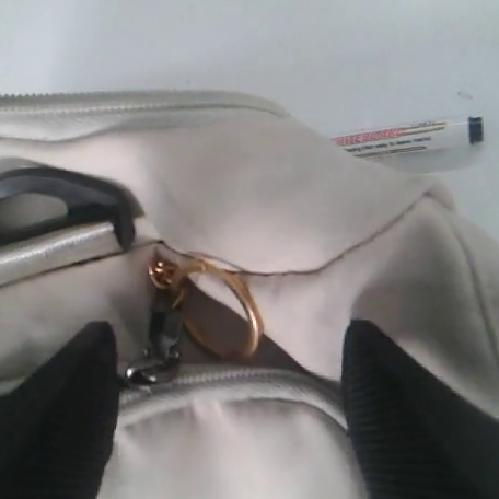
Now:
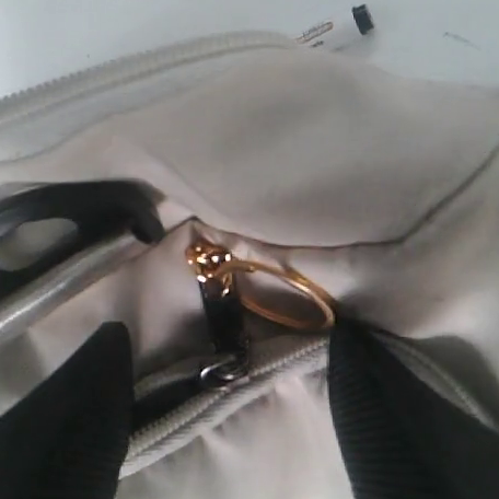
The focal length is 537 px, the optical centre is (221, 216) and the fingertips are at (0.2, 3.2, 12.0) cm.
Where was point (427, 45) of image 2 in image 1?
out of view
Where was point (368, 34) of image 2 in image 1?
[476, 145]
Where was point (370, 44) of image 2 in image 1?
[475, 155]
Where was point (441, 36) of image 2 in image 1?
out of view
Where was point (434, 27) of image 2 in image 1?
out of view
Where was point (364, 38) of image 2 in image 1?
[472, 148]
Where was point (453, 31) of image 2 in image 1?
out of view
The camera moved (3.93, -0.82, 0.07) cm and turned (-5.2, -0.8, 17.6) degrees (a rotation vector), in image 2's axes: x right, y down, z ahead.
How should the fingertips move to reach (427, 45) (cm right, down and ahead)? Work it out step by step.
Match in image 1: out of view, so can't triangulate
Depth by eye: about 25.6 cm
Right of the camera = (x - centre x) * depth / focal length = (427 - 221) * 25.6 / 537 = 9.8 cm
Down from the camera = (y - centre y) * depth / focal length = (45 - 216) * 25.6 / 537 = -8.2 cm
From the fingertips = (right, down, depth) - fingertips = (9.8, -8.2, 25.6) - (0.2, 3.2, 12.0) = (9.6, -11.4, 13.6) cm
Between the fingers? no
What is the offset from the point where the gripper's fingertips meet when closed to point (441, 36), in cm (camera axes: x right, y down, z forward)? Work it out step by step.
Match in image 1: out of view, so can't triangulate
Depth by eye: about 25.3 cm
Right of the camera: about 10.2 cm
Down from the camera: about -8.4 cm
From the fingertips = (right, down, depth) - fingertips = (10.2, -8.4, 25.3) - (0.2, 3.2, 12.0) = (10.0, -11.6, 13.3) cm
Between the fingers? no
